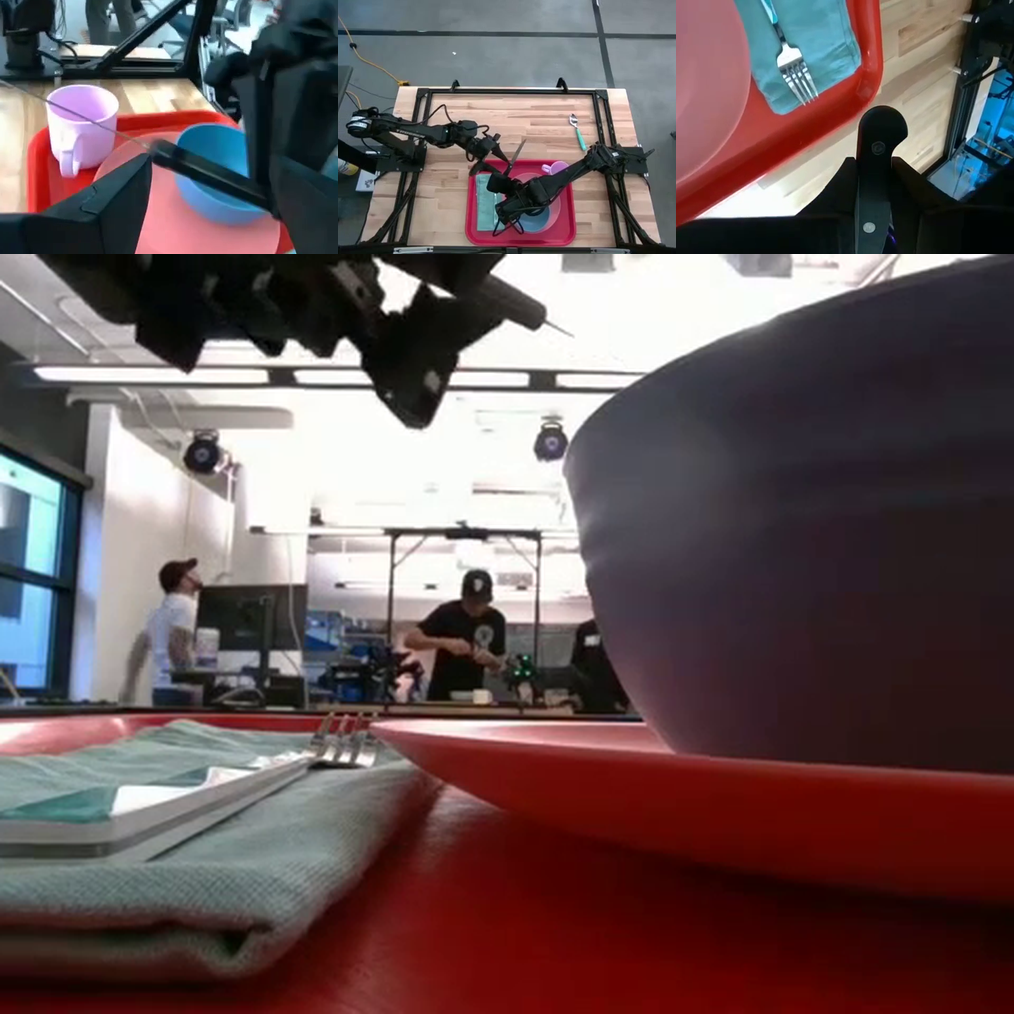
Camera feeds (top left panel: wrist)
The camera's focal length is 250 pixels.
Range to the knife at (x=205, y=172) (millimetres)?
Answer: The depth is 125 mm.
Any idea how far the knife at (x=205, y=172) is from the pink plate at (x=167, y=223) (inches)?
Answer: Straight line: 8.4 in.
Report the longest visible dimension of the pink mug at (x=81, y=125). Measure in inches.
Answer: 4.4 in.
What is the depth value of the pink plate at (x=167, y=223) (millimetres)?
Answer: Looks like 309 mm.
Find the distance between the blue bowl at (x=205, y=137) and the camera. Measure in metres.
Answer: The depth is 0.371 m.
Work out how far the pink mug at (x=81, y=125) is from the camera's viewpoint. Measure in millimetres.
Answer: That's 293 mm.
